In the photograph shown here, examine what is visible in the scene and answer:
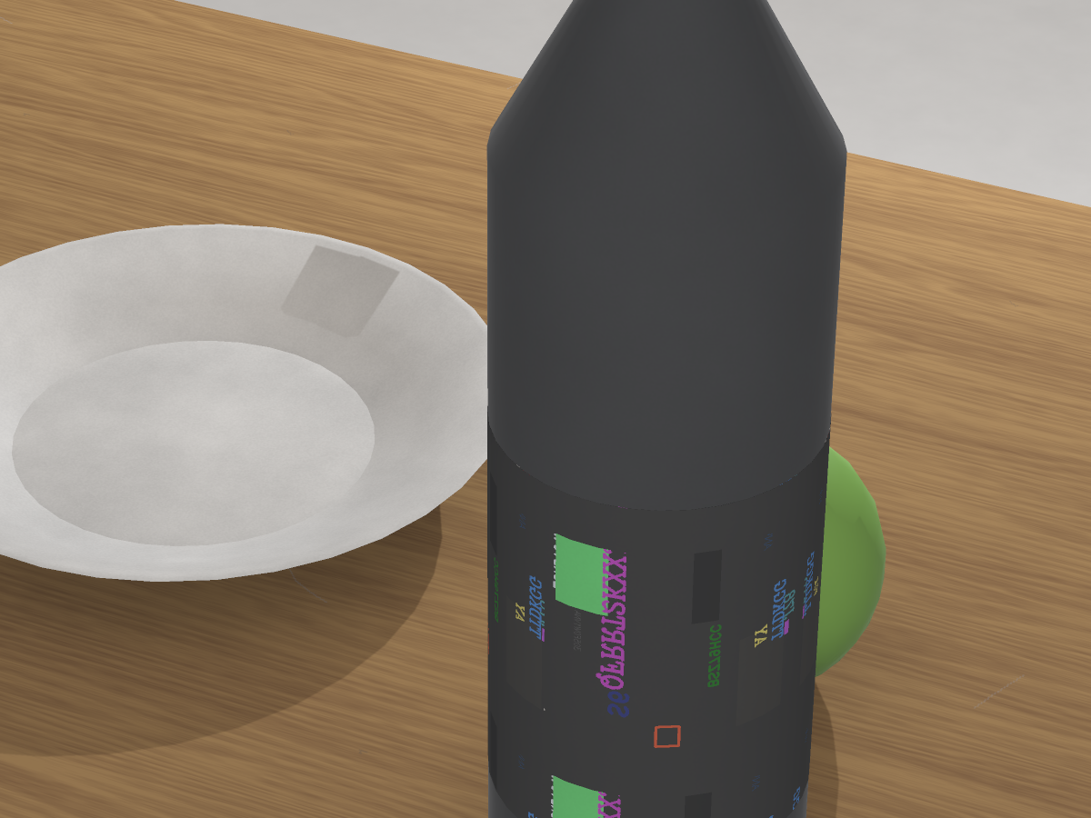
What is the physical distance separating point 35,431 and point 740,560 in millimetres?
353

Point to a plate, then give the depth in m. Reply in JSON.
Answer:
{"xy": [227, 401], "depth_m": 1.212}

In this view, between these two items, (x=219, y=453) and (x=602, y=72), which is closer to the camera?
(x=602, y=72)

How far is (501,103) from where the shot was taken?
1.39m

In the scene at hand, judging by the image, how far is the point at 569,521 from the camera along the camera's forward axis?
0.91 metres

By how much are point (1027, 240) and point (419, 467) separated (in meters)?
0.27

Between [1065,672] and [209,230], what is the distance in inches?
13.66

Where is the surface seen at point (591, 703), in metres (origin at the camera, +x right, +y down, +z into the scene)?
(0.012, 0.076, 0.942)

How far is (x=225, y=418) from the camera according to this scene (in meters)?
1.20

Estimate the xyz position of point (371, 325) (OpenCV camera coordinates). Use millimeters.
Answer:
(-59, -28, 1235)

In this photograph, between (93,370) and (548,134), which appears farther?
(93,370)

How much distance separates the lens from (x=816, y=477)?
0.93 meters

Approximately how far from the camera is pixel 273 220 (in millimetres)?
1315

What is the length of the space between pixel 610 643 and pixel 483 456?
0.23m

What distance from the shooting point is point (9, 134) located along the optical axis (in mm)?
1365

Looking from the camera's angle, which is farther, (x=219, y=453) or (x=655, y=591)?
(x=219, y=453)

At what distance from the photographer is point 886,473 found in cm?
118.7

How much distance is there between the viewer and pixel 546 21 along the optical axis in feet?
9.37
